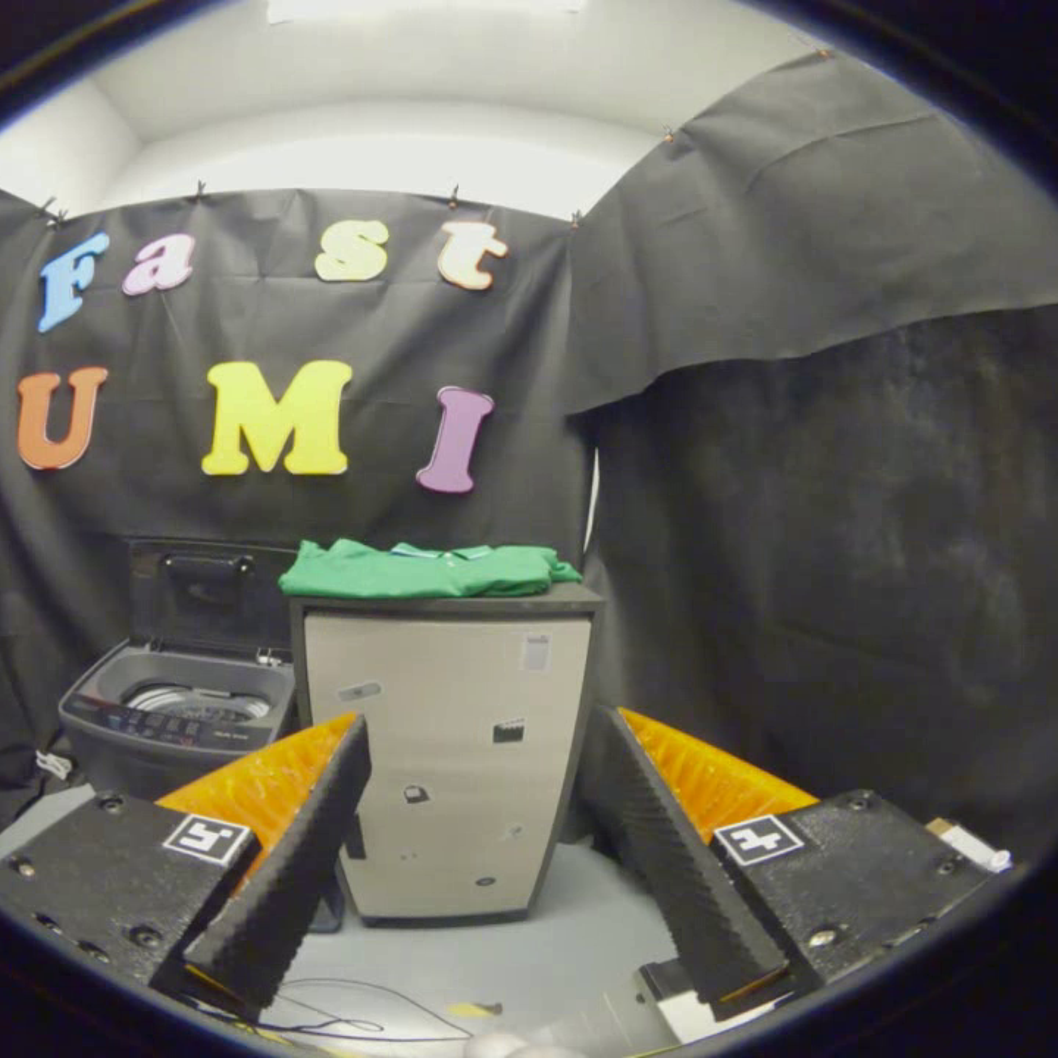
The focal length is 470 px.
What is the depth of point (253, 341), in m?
0.98
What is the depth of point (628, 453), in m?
1.04
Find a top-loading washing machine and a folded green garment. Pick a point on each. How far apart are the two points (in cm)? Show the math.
Top-loading washing machine: pixel (178, 722), depth ≈ 52.0 cm
Folded green garment: pixel (423, 569), depth ≈ 58.1 cm
Offset across the image ≈ 45.8 cm
Depth offset = 58.1 - 52.0 = 6.1 cm
Straight-line distance = sqrt(offset across the image^2 + depth offset^2) = sqrt(45.8^2 + 6.1^2) = 46.2 cm
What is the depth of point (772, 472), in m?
0.65
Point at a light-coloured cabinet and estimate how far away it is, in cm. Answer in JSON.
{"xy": [459, 766], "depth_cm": 54.8}
